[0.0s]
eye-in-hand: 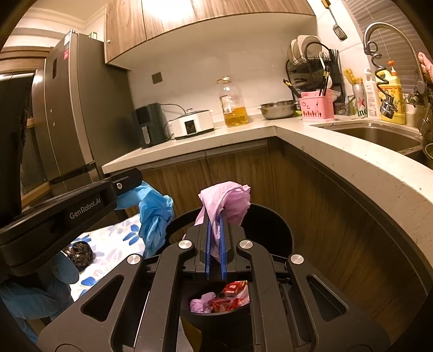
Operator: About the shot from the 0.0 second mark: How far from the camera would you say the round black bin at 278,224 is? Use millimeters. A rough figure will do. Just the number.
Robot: 239
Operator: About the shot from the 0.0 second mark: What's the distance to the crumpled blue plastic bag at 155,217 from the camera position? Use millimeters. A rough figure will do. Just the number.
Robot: 147
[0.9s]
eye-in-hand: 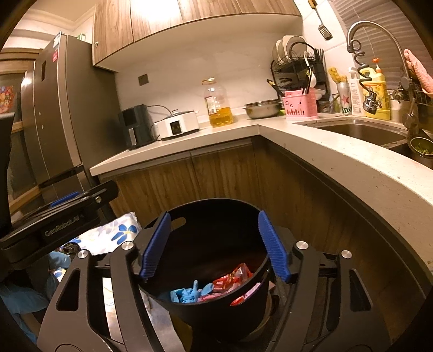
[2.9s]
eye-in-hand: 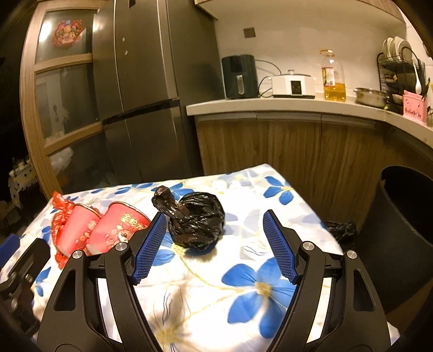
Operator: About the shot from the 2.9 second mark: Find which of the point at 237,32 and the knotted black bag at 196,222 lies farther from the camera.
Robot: point at 237,32
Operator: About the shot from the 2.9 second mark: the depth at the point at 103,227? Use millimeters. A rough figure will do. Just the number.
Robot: 167
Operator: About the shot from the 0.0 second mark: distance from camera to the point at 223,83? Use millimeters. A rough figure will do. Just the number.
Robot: 965
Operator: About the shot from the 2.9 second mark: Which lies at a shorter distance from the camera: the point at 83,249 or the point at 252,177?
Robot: point at 83,249
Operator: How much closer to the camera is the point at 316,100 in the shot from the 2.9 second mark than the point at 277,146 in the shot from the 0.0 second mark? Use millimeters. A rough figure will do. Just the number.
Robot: 188
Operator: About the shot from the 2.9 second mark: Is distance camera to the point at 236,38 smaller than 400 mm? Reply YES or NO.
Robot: NO.
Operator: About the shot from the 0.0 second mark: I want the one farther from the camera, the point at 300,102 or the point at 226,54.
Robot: point at 226,54
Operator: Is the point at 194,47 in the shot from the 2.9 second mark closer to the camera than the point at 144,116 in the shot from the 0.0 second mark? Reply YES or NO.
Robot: YES.
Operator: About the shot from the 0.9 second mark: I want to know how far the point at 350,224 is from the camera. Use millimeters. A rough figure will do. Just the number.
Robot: 196
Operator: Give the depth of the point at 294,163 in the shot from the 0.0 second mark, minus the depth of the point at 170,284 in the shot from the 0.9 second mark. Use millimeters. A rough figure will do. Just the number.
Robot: 298
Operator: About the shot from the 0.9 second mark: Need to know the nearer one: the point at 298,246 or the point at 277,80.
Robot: point at 298,246
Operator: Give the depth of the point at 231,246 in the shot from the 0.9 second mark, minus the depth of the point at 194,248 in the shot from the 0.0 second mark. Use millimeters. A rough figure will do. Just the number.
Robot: 264
